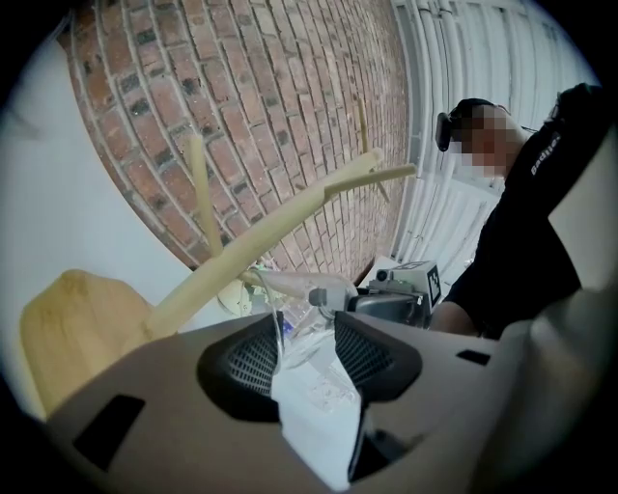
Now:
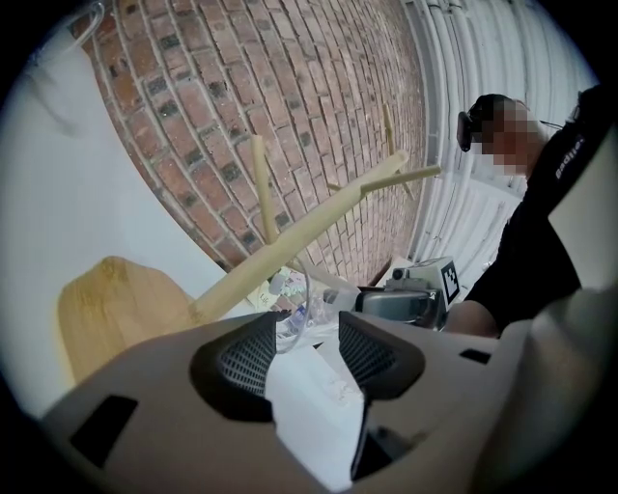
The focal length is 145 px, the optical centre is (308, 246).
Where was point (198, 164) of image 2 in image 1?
[168, 165]
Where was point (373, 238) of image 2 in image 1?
[355, 239]
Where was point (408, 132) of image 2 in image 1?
[391, 133]
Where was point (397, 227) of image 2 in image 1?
[379, 227]
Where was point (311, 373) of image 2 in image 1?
[292, 380]
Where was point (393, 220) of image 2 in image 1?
[375, 220]
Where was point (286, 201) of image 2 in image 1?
[262, 201]
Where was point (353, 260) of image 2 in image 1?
[336, 261]
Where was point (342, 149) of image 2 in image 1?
[321, 148]
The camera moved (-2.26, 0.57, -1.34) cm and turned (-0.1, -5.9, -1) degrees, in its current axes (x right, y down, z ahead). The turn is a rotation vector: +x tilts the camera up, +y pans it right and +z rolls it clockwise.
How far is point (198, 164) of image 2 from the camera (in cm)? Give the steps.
Match in image 1: (168, 165)
Lens distortion: too large to triangulate
Depth by eye ≈ 24.8 cm
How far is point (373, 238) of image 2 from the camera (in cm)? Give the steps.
Match in image 1: (355, 239)
Lens distortion: small
With the camera's turn undone = (355, 239) rotated by (0.1, 5.9, 1) degrees = (372, 239)
Disparity in x = 372 − 373 = -1 px, too small to triangulate
Depth by eye ≈ 96.4 cm
